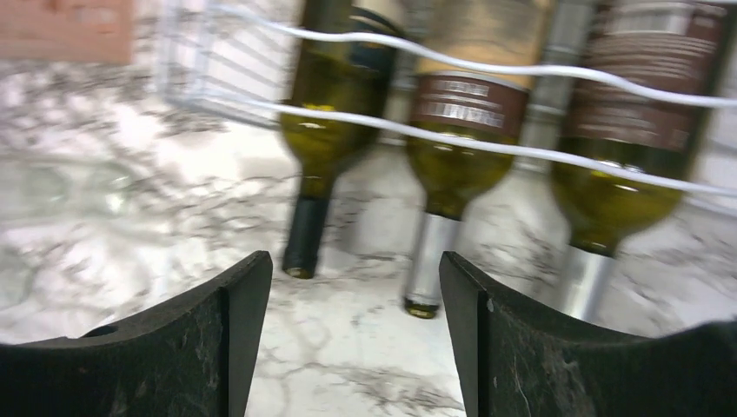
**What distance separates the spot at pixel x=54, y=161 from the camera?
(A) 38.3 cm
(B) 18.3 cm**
(A)

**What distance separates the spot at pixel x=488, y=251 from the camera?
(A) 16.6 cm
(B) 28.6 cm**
(B)

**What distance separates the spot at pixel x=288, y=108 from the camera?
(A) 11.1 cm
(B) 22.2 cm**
(B)

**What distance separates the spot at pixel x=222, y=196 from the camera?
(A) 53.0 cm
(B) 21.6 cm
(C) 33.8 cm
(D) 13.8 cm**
(C)

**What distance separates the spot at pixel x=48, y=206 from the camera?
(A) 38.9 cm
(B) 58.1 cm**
(A)

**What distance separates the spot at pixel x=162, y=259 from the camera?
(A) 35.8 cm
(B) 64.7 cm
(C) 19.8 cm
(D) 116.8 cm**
(A)

